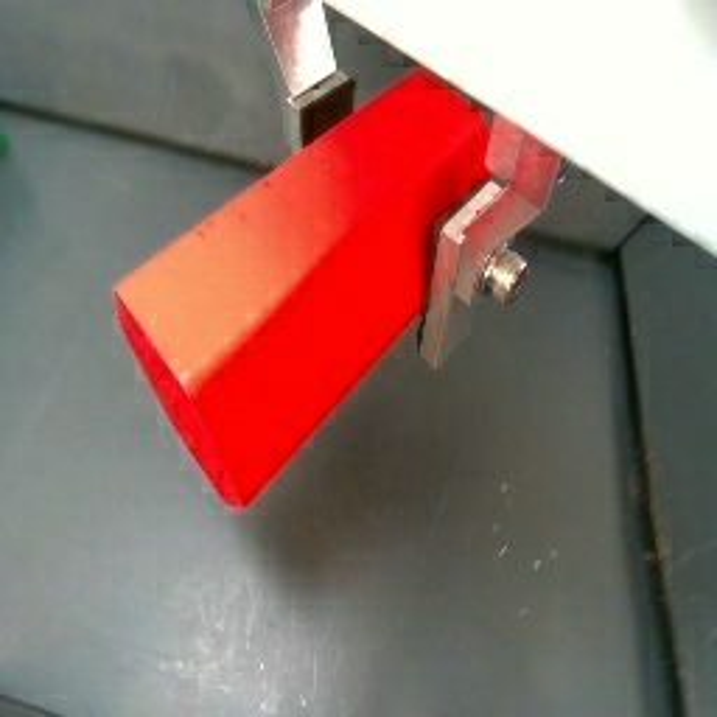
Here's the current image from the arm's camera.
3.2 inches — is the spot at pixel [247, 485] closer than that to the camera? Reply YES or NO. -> NO
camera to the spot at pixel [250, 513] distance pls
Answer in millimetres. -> I'd say 168 millimetres.
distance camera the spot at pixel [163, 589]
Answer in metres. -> It's 0.155 metres away.
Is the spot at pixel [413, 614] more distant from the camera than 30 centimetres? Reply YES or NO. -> NO
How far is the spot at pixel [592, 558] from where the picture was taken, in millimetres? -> I'd estimate 164 millimetres.
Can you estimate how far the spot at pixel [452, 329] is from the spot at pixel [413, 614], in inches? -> Roughly 3.1 inches.
